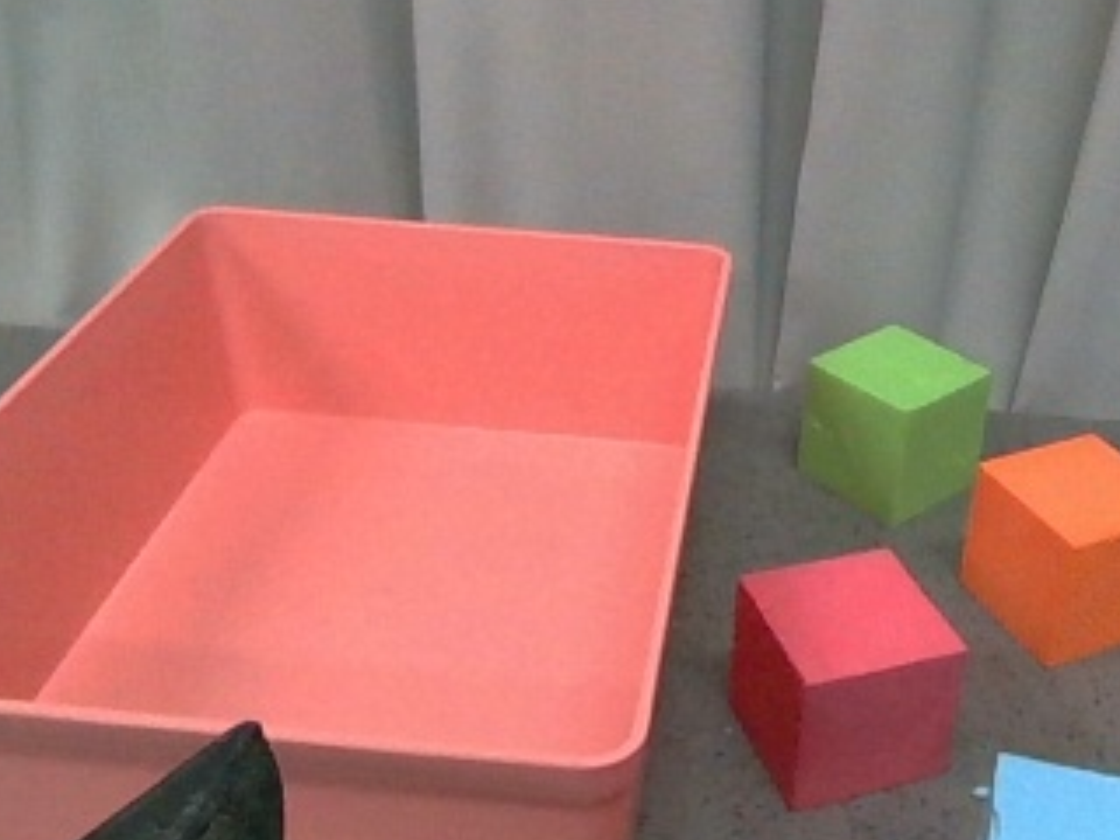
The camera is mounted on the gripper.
- Find the distance between the orange cube at pixel (1072, 547) and the camera. Reply in plain English.
- Estimated at 52.7 centimetres.
- Before I do anything, I need to know how wide the green cube at pixel (894, 400) is. Reply in plain English.
- About 8.1 centimetres across.
- What depth does the camera see the green cube at pixel (894, 400) at? Reply in plain English.
- Maybe 61.8 centimetres.
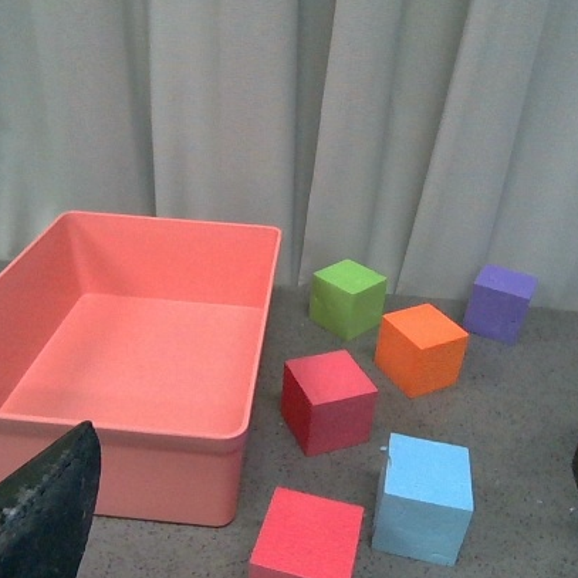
- Find the distance between the red cube at pixel (330, 395) and the camera. Reply in plain English.
- Estimated at 46.1 centimetres.
- What depth does the camera see the orange cube at pixel (421, 345) at? Reply in plain English.
- Maybe 52.9 centimetres.
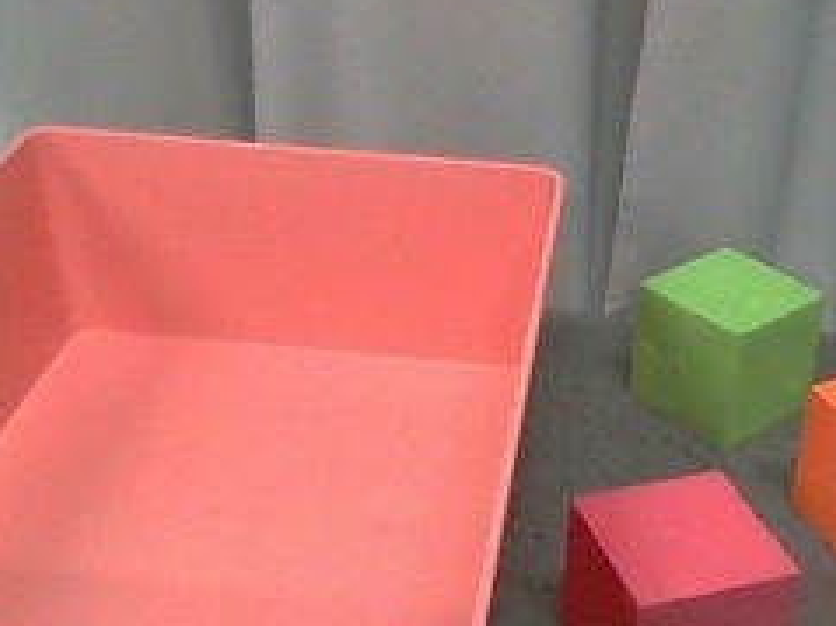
- Find the distance between the coral bin and the camera. Reply in plain English.
- Estimated at 55.2 centimetres.
- What depth does the camera see the green cube at? Reply in plain English.
- Maybe 61.7 centimetres.
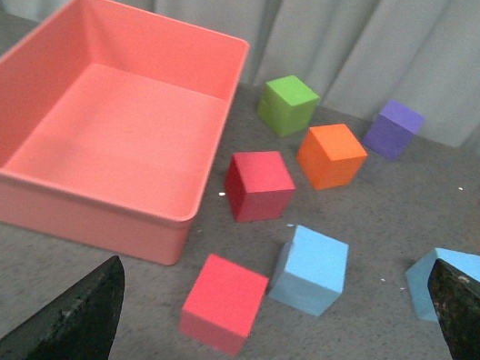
- Find the distance between the purple cube at pixel (396, 125) and the camera. Reply in plain English.
- Estimated at 55.3 centimetres.
- What depth does the camera see the orange cube at pixel (332, 155) at? Reply in plain English.
- Maybe 46.8 centimetres.
